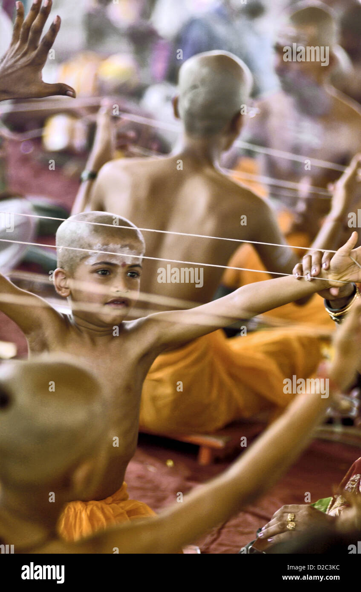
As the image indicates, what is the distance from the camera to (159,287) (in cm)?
159

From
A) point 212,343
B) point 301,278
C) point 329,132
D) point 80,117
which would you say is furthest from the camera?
point 80,117

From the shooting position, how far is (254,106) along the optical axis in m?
3.03

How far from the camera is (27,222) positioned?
7.90 ft

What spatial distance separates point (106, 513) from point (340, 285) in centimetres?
52

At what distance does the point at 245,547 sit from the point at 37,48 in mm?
992

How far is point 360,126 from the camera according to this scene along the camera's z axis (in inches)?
110

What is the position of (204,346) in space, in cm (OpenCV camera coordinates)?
(7, 15, 175)

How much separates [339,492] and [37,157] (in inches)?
130

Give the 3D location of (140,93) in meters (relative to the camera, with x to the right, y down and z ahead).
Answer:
(-0.25, -1.27, 3.67)

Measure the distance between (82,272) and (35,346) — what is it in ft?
0.52

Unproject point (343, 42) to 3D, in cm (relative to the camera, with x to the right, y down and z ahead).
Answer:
(90, -139, 321)

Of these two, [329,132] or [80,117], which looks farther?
[80,117]

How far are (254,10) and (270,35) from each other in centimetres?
17

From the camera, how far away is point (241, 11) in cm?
331

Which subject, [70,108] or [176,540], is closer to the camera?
[176,540]

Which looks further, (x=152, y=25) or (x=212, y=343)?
(x=152, y=25)

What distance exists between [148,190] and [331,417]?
113cm

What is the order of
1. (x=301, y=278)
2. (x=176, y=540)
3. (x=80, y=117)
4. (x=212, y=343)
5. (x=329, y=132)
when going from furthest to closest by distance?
(x=80, y=117), (x=329, y=132), (x=212, y=343), (x=301, y=278), (x=176, y=540)

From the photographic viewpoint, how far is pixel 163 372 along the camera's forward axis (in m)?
1.72

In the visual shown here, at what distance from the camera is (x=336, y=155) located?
9.49 ft

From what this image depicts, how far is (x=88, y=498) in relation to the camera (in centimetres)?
96

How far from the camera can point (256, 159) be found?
3.46 m
